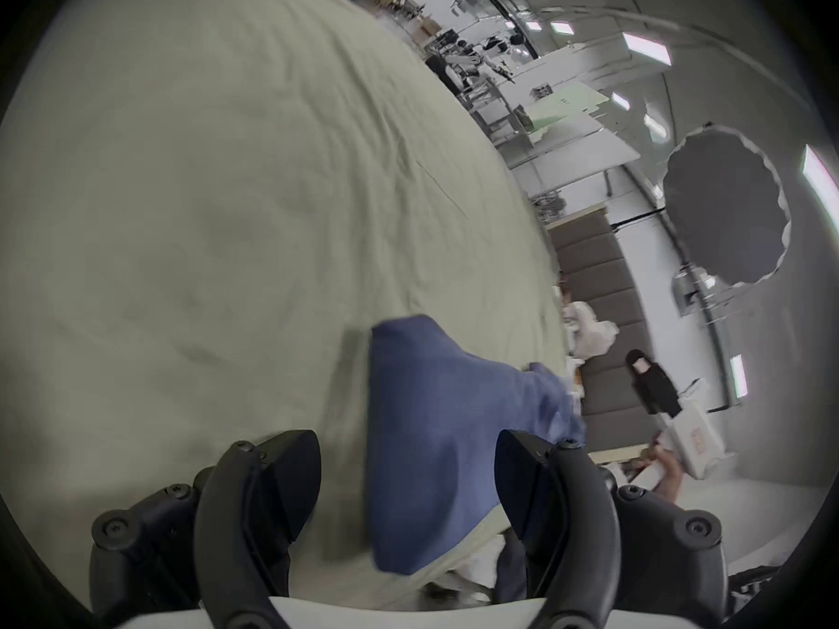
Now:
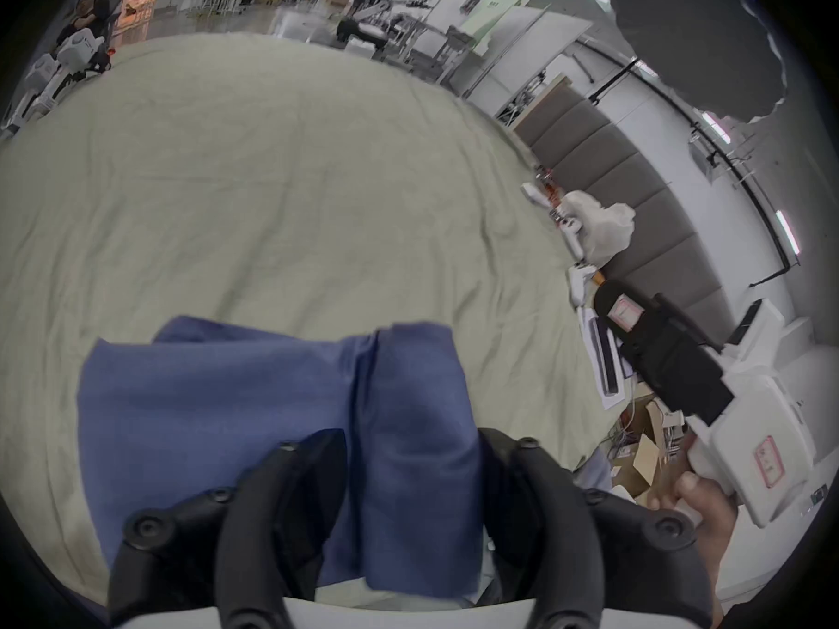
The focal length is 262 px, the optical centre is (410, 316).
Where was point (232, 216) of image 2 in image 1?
[486, 273]
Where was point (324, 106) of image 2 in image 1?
[487, 188]
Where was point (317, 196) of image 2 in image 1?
[505, 277]
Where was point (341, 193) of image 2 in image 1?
[511, 278]
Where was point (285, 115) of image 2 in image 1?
[478, 188]
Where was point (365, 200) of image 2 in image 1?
[516, 287]
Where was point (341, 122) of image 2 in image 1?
[497, 211]
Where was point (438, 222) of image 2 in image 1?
[533, 311]
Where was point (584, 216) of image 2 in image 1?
[582, 322]
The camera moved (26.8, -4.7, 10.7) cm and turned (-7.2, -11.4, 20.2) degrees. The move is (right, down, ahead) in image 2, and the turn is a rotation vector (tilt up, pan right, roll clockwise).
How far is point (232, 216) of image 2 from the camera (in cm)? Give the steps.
In image 1: (486, 273)
Lens distortion: too large to triangulate
Depth by eye ≈ 17.3 cm
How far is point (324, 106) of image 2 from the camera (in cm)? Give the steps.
In image 1: (487, 188)
Lens distortion: too large to triangulate
Depth by eye ≈ 30.5 cm
